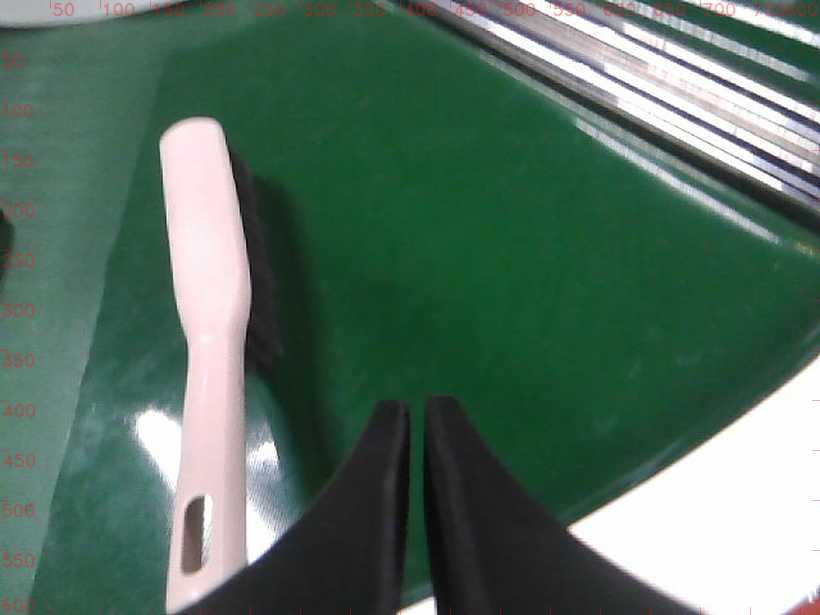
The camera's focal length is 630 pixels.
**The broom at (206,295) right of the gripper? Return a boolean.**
false

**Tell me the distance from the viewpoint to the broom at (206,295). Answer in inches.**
11.2

